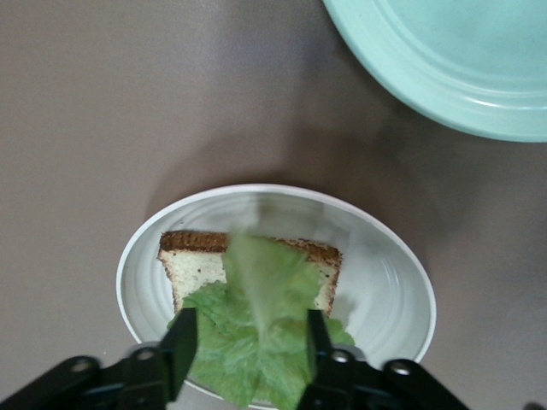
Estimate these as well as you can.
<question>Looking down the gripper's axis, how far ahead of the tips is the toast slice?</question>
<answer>About 3.6 centimetres, forward only.</answer>
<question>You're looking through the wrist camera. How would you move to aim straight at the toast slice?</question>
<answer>Just 3.9 centimetres left and 2.8 centimetres up.</answer>
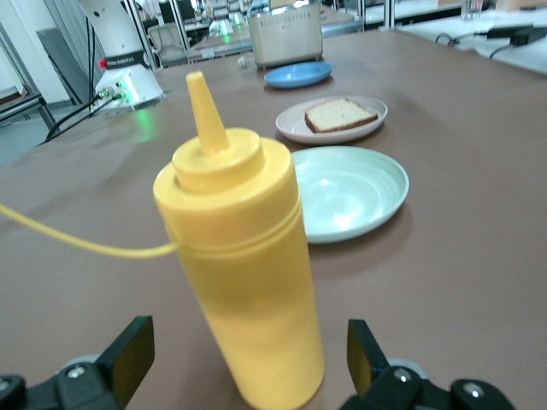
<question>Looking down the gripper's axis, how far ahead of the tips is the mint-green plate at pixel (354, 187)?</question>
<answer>About 25.0 centimetres, forward only.</answer>
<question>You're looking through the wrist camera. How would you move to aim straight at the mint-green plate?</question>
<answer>Just 11.0 centimetres right and 5.4 centimetres up.</answer>
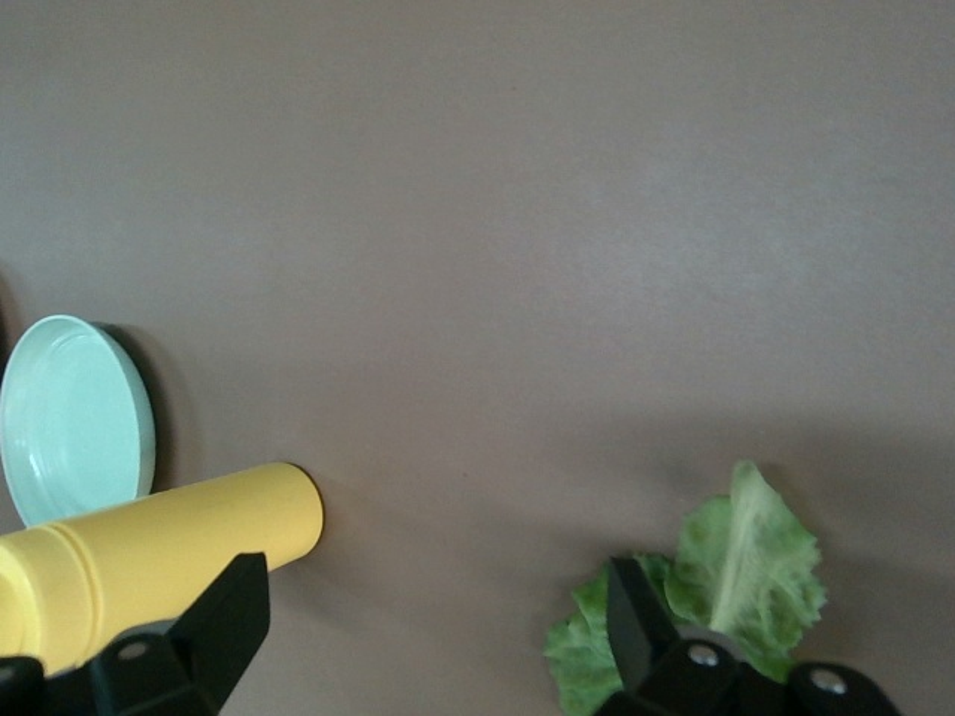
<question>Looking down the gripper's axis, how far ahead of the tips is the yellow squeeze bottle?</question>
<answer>About 7.3 centimetres, forward only.</answer>
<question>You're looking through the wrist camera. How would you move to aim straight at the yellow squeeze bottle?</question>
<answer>Just 15.4 centimetres left and 4.0 centimetres down.</answer>
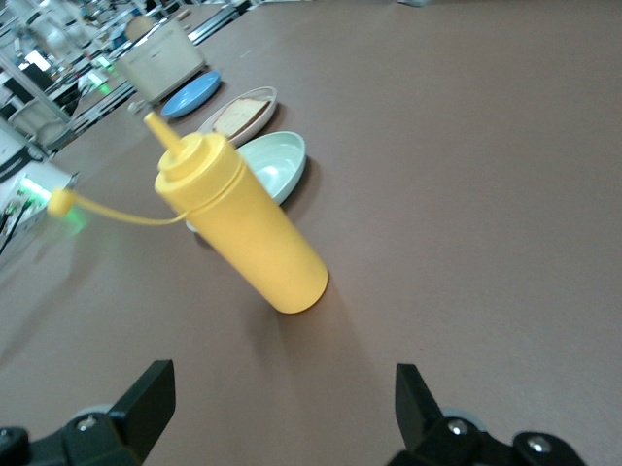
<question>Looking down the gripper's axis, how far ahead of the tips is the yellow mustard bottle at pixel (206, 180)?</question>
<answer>About 9.3 centimetres, forward only.</answer>
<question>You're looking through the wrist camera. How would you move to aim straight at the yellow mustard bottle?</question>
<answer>Just 5.8 centimetres left and 8.5 centimetres up.</answer>
